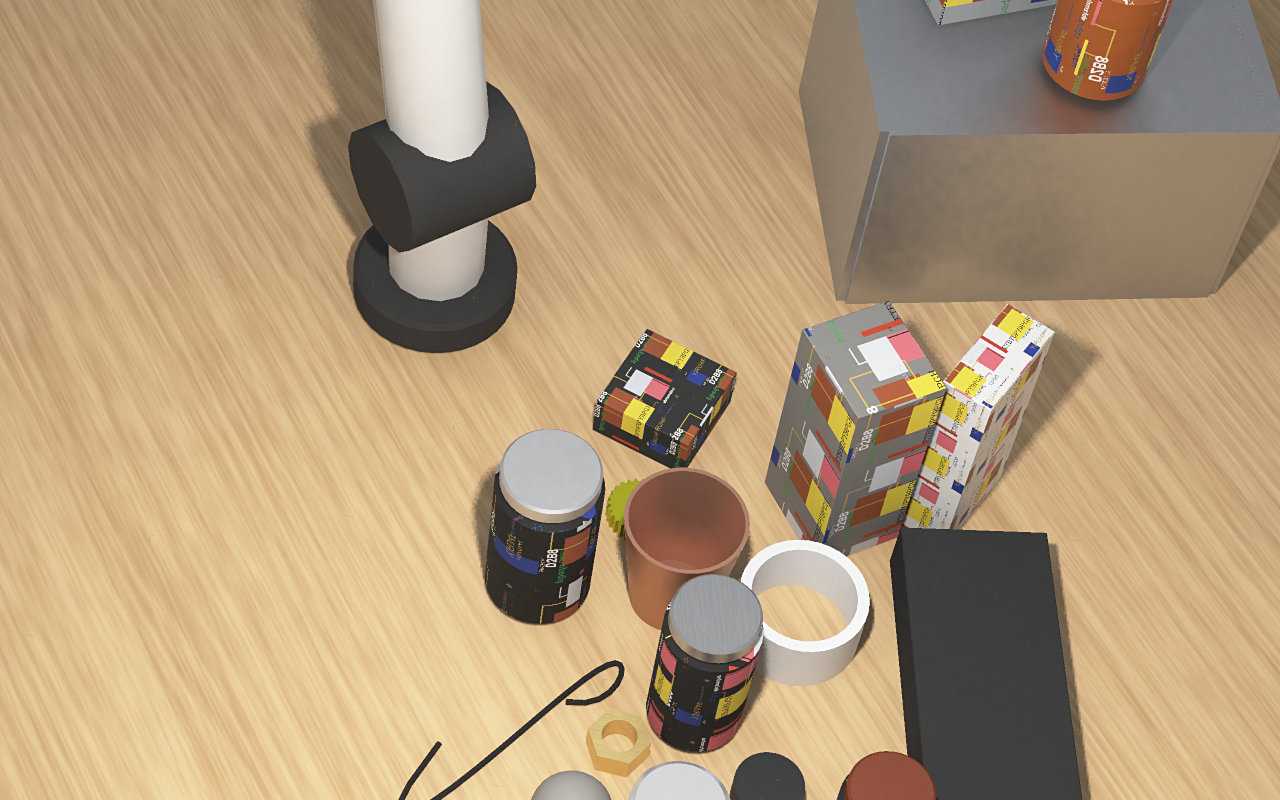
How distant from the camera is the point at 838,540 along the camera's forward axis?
1.932m

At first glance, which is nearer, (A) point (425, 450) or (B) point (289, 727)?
(B) point (289, 727)

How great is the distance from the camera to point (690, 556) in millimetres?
1930

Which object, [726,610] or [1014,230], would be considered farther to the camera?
[1014,230]

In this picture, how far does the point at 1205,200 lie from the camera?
2037 millimetres

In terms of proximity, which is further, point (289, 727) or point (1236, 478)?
point (1236, 478)

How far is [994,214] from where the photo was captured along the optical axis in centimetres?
202.5

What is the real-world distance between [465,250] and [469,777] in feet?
1.315

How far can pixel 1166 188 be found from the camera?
2.021 metres

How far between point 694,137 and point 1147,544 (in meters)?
0.503

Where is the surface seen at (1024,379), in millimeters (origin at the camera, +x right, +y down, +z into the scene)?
(269, -14, 1868)

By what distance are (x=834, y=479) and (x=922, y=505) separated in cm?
10.4

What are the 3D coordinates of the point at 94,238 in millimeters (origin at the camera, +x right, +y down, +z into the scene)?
(-422, -125, 2062)

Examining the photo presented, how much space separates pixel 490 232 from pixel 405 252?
0.326ft

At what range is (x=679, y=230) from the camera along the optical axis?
212.6 centimetres

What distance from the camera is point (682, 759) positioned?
6.061ft

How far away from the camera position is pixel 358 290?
202.4 cm
